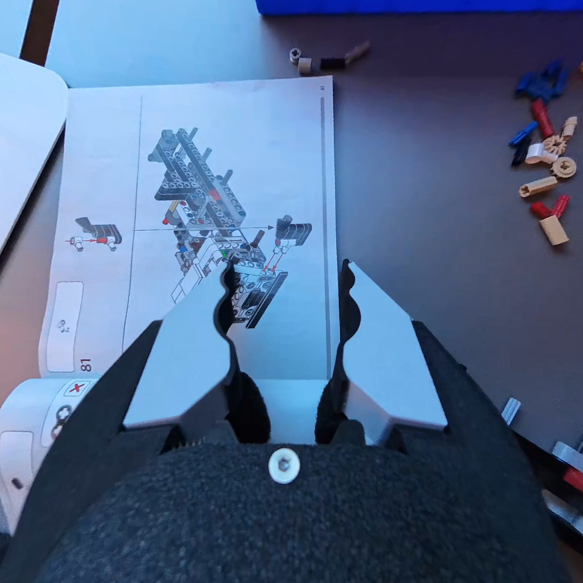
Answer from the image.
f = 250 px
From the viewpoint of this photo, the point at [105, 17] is 18 cm away.
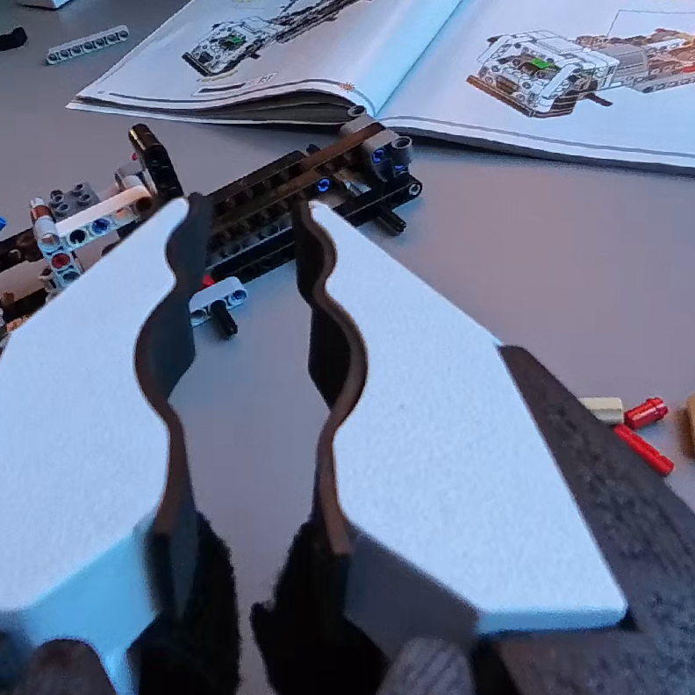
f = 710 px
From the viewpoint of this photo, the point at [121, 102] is 36 cm away.
